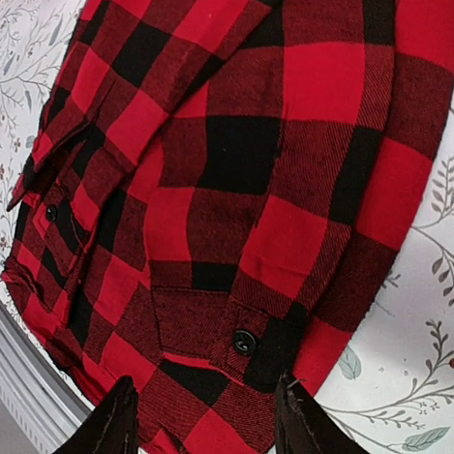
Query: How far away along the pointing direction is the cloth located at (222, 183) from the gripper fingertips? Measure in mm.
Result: 82 mm
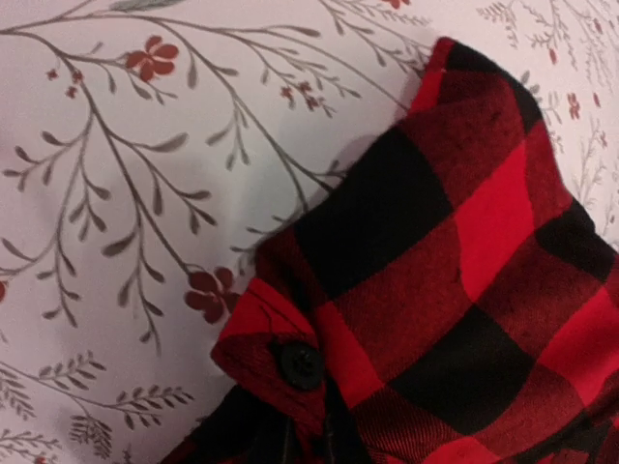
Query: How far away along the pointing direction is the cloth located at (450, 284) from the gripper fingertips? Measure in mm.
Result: 20 mm
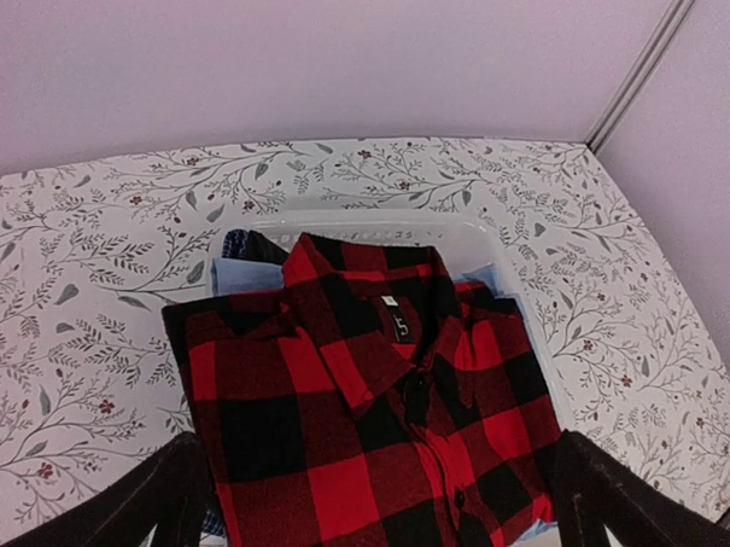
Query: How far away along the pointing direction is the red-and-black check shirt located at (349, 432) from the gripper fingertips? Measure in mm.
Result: 77 mm
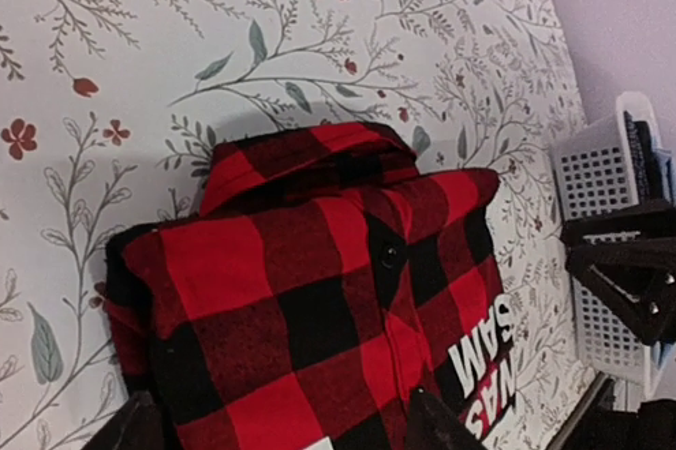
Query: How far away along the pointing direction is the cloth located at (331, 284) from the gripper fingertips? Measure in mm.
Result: 107 mm
